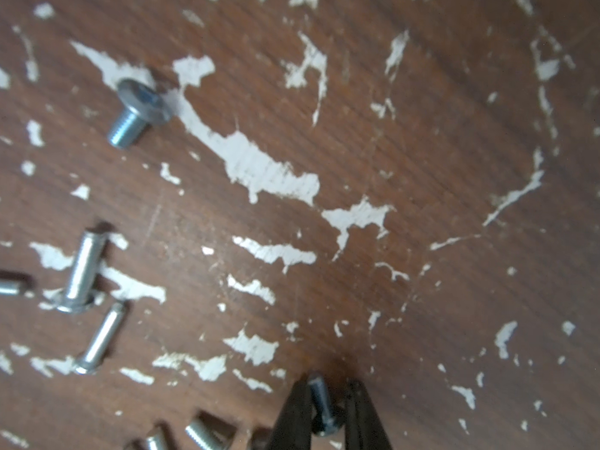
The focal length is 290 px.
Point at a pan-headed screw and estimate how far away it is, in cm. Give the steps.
Position in the image: (330, 418)
Endpoints: (324, 380), (329, 435)
Size in the image = √((329 − 324)² + (435 − 380)²) = 55 px
True size ≈ 1.8 cm
Distance = focal length × true size / size in the image = 290 × 1.8 / 55 = 9.5 cm
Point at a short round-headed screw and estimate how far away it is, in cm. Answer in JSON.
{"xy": [215, 445], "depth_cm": 9.6}
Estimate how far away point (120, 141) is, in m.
0.072
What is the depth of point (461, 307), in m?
0.087
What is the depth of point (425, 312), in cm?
8.8
